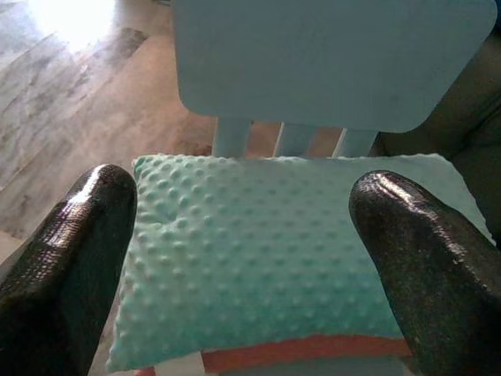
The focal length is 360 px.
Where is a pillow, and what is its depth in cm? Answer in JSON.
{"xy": [263, 251], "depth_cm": 37.5}
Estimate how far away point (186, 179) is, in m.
0.437
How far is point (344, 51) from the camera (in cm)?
43.5
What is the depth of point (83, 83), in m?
1.188
